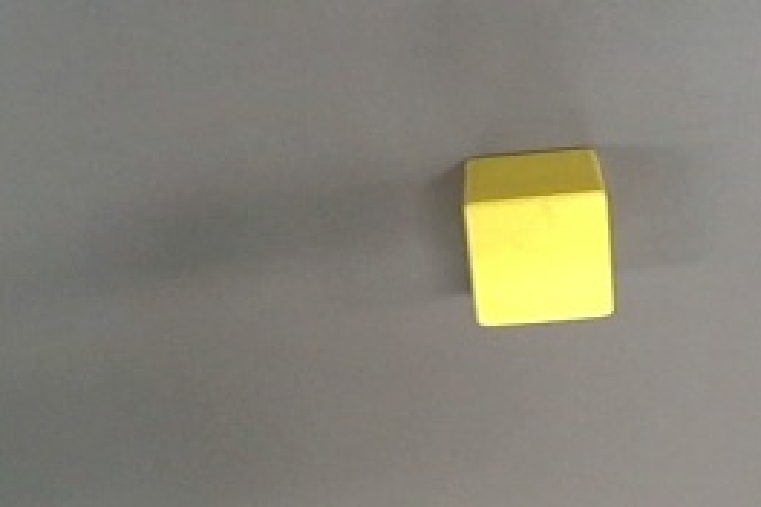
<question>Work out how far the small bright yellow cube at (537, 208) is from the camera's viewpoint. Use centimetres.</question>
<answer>38.9 cm</answer>
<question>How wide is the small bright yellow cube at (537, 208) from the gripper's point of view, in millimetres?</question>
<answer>51 mm</answer>
